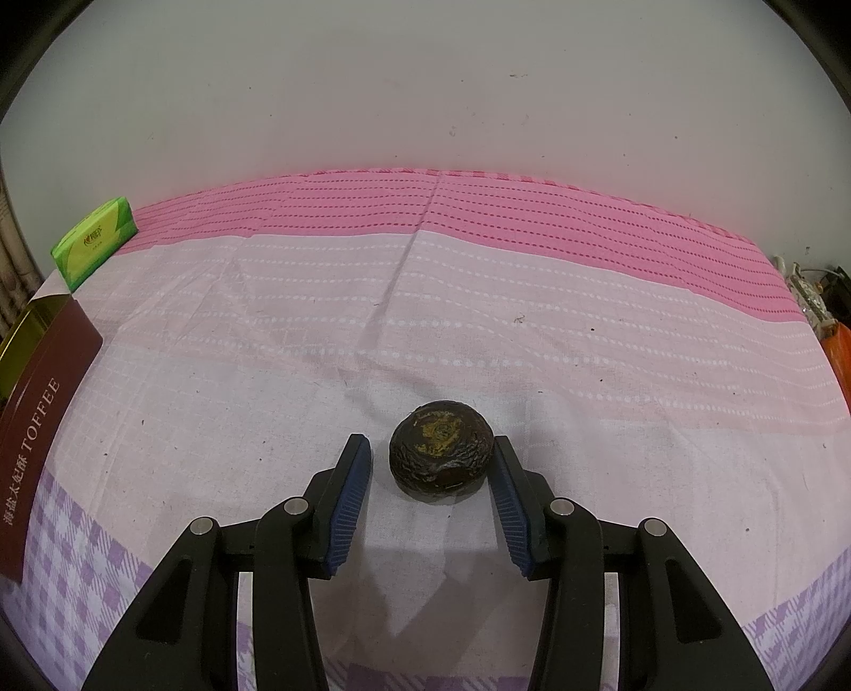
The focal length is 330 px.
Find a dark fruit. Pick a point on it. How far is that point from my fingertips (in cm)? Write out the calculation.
Where the fingertips would meet: at (430, 450), depth ≈ 12.9 cm
Dark fruit: at (440, 458), depth ≈ 10.2 cm
Forward = object depth - fingertip depth = 10.2 - 12.9 = -2.7 cm
Right of the fingertips ≈ 0.3 cm
Down from the fingertips ≈ -0.5 cm
Total distance = sqrt(forward^2 + right^2 + down^2) = sqrt((-2.7)^2 + 0.3^2 + (-0.5)^2) = 2.8 cm
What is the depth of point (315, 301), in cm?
18.2
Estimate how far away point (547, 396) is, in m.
0.14
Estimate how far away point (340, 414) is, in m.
0.14
